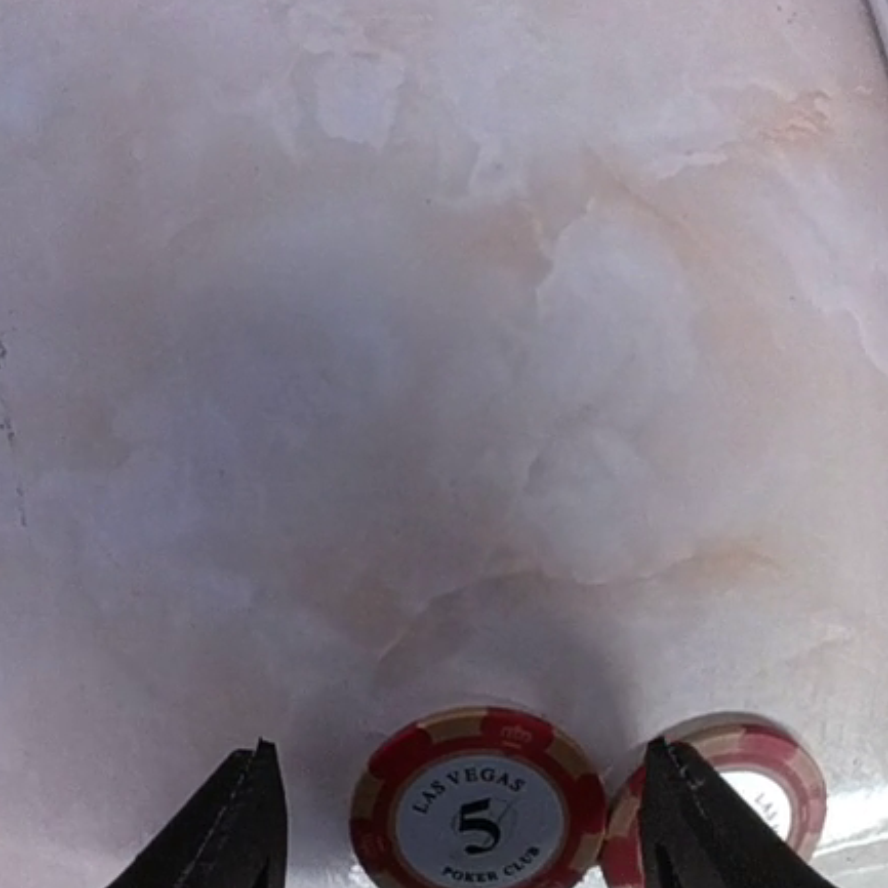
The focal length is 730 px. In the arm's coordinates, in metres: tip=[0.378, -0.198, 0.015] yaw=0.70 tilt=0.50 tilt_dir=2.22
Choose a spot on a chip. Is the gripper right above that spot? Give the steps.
Chip: at (478, 813)
Spot straight below the gripper: (459, 771)
Error right in the image ≈ 0.003 m
Error up in the image ≈ -0.008 m
Image right, in the arm's axes = (cos(yaw), sin(yaw)) = (cos(0.70), sin(0.70)) = (0.765, 0.644)
Image up, in the arm's axes = (-sin(yaw), cos(yaw)) = (-0.644, 0.765)
Move = error right · image right + error up · image up = 0.003 · (0.765, 0.644) + (-0.008) · (-0.644, 0.765) = (0.007, -0.004) m
Target = tip + move = (0.378, -0.198) + (0.007, -0.004) = (0.385, -0.202) m
Length of the move = √(0.007² + (-0.004)²) = 0.008 m
Lined up (within 0.02 m)? 0.008 < 0.02, so yes
